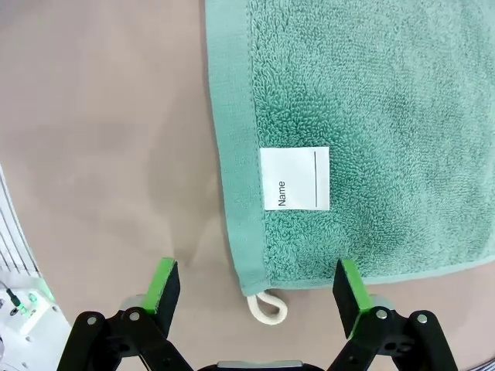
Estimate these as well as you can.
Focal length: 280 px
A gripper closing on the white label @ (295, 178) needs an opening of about 3.2 centimeters.
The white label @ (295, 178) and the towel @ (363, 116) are 4.3 centimeters apart.
